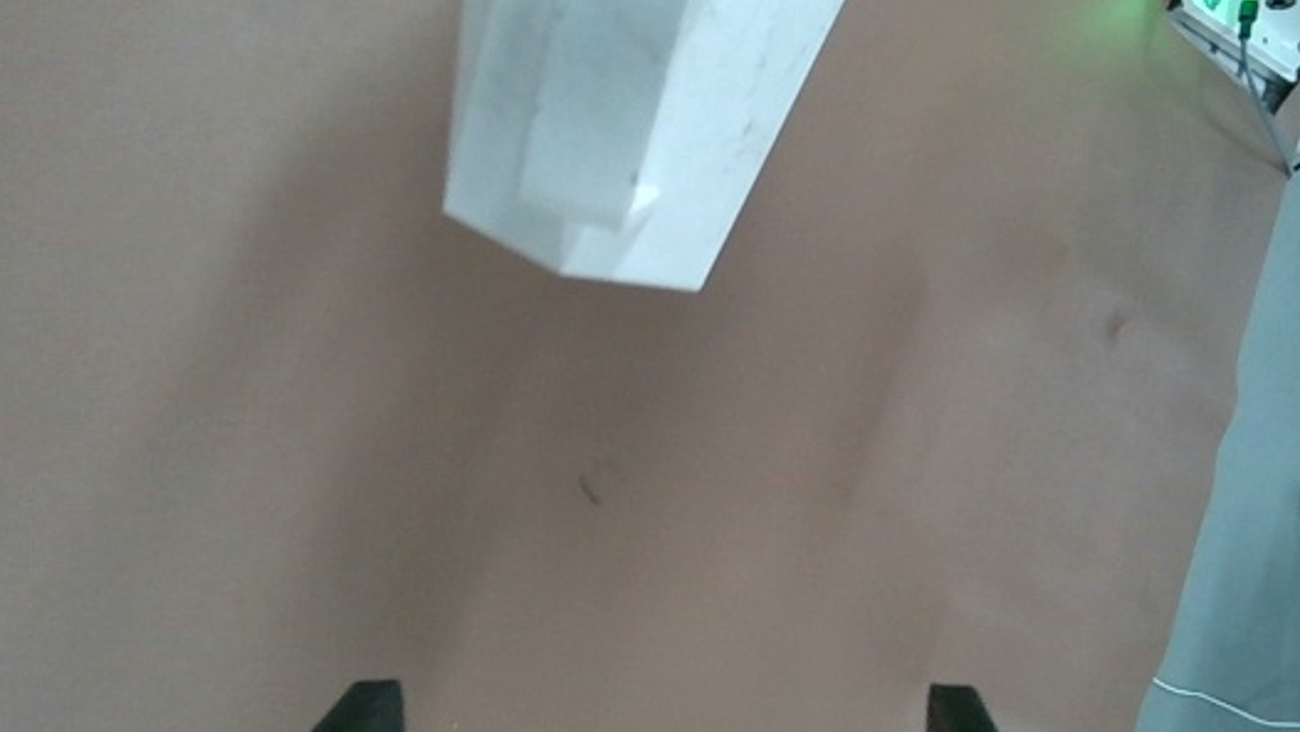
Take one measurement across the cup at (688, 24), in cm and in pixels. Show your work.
Actual span ≈ 8.8 cm
Endpoints: (464, 1), (825, 39)
Span in the image = √((825 − 464)² + (39 − 1)²) = 363 px
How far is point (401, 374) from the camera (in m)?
0.512
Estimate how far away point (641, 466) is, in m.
0.575
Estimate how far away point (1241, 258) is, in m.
0.840
